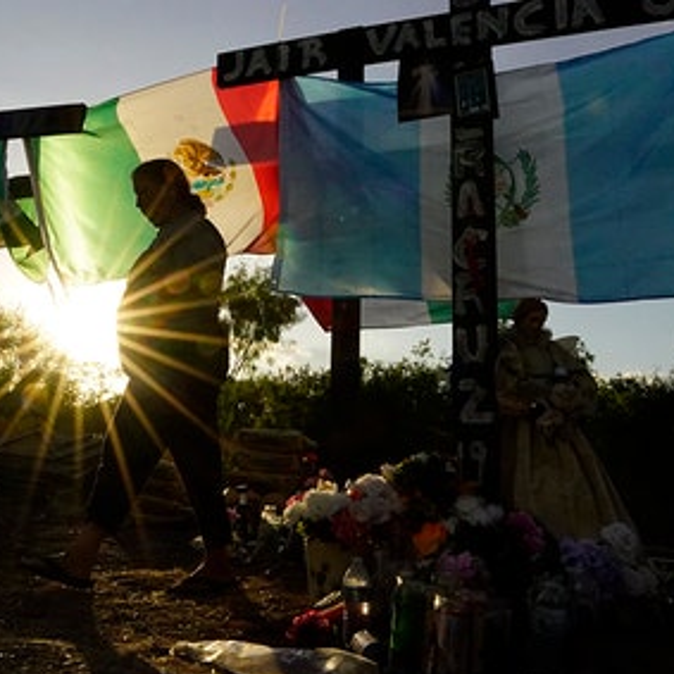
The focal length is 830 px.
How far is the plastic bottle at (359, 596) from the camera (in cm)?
339.9
